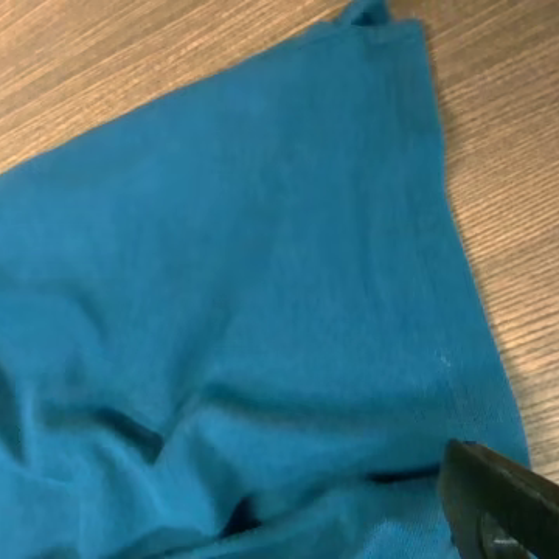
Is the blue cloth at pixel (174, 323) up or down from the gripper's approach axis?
down
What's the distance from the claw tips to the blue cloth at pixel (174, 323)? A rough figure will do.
0.18 meters
